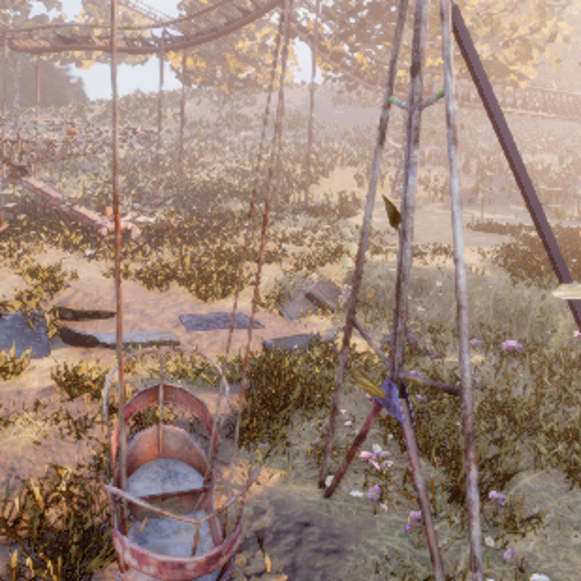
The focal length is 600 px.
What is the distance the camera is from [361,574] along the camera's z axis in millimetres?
5771

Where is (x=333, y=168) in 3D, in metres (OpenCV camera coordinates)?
(3.43, -9.71, 45.85)

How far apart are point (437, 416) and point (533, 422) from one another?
58.2 inches

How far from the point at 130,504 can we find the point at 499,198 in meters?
34.4

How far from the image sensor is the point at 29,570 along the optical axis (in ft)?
19.6

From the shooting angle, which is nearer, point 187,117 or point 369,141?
point 369,141

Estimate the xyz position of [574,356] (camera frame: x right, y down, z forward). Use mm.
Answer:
(5322, 1163, 11282)

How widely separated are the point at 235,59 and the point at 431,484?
4642cm

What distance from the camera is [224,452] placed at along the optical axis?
308 inches

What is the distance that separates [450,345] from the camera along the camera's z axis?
12.6 meters

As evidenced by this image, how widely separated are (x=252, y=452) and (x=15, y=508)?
259cm

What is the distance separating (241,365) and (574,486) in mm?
5485

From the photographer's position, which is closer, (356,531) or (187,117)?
(356,531)

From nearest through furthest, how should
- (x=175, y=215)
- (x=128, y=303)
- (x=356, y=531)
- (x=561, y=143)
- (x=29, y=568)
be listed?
(x=29, y=568)
(x=356, y=531)
(x=128, y=303)
(x=175, y=215)
(x=561, y=143)

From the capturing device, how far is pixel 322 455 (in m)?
7.55

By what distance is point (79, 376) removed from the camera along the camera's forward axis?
9429 mm

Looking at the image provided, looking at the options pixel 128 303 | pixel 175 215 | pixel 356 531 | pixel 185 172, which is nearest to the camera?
pixel 356 531

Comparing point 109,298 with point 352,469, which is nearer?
point 352,469

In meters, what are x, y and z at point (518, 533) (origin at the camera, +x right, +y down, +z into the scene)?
(2.20, 2.27, 6.06)

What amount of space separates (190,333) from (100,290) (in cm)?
345

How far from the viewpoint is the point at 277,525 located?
6511 mm

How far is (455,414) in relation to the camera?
879cm

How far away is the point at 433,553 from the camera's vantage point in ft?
15.7
